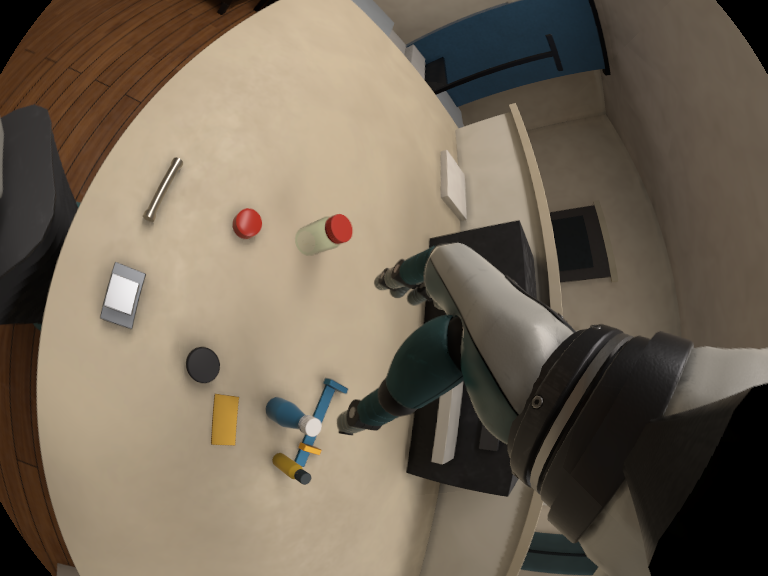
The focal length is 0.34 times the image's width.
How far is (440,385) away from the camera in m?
0.099

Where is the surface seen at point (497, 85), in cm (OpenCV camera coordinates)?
(154.4, -275.5, 262.8)

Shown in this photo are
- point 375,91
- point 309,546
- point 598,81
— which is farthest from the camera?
point 598,81

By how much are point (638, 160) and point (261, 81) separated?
4.688 m

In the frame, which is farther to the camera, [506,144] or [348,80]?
[506,144]

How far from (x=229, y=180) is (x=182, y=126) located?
16.1cm

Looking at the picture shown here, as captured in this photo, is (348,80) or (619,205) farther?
(619,205)

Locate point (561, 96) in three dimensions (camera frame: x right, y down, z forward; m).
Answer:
(3.061, -3.303, 2.980)

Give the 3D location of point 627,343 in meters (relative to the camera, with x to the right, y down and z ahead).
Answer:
(0.064, 0.014, 0.047)

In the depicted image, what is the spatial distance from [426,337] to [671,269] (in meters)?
4.166

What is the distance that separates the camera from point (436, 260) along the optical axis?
5.11 inches

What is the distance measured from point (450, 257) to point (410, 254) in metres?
0.805

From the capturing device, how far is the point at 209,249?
399 millimetres

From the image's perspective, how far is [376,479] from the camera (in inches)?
26.01

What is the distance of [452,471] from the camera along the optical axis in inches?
26.95

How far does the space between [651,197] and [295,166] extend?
4458mm

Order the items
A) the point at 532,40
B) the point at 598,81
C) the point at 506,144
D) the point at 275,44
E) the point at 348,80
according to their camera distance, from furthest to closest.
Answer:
1. the point at 598,81
2. the point at 532,40
3. the point at 506,144
4. the point at 348,80
5. the point at 275,44

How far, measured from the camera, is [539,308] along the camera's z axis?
7.9 centimetres

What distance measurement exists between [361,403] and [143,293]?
40.8 centimetres

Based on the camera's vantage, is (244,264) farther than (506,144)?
No

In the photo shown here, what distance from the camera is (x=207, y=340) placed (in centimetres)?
38.2

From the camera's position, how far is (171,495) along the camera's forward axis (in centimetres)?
25.2

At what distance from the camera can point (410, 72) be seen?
1.174 metres
